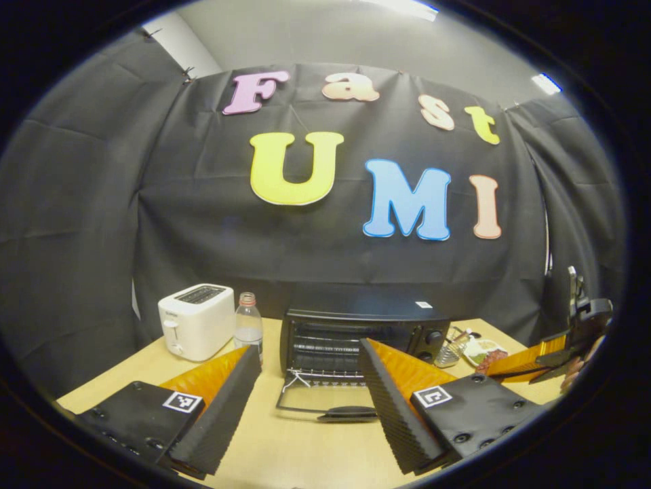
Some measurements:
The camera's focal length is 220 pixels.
**Do you think the electric oven located at (363,333) or pixel (243,258) is closer to the camera? Reply in plain English.**
It looks like the electric oven located at (363,333) is nearer.

**Which is further off, pixel (338,278) or pixel (301,286)? Reply in plain English.**
My answer is pixel (338,278).

**Compared to pixel (424,393), how much farther from the lens is pixel (337,187) in centimetres? Reply in plain English.**
Pixel (337,187) sits 70.3 centimetres further back.

**What is the Euclidean distance between pixel (301,286) and pixel (243,258) in centimetres? Reply in plain English.**
Just about 29.9 centimetres.

**Report the depth value at pixel (184,255). I need it in centimetres. Reply in plain English.**
The camera is 73.6 centimetres from pixel (184,255).

